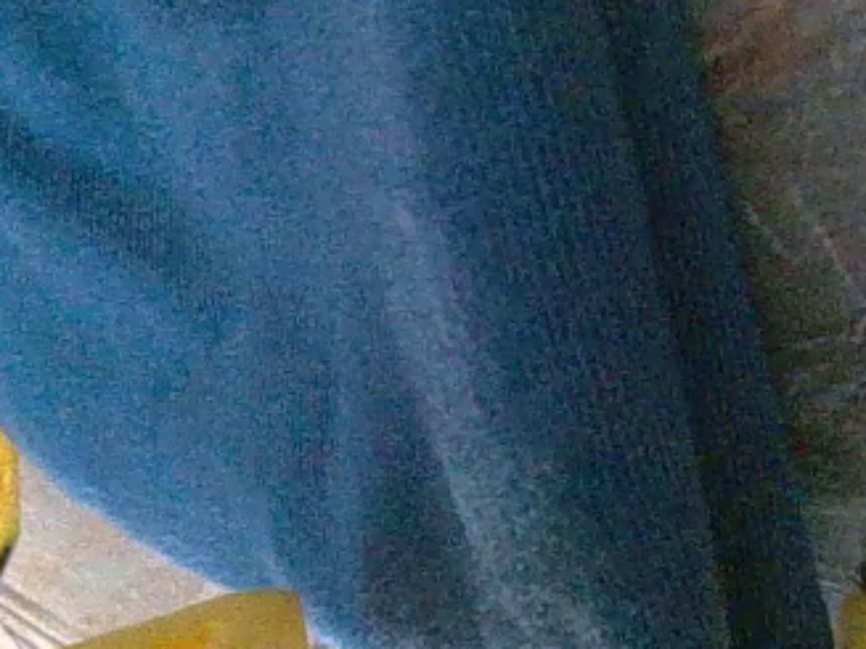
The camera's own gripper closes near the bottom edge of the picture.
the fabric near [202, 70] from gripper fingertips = 61 millimeters.
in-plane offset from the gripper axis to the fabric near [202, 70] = Left: 33 millimeters; up: 46 millimeters.
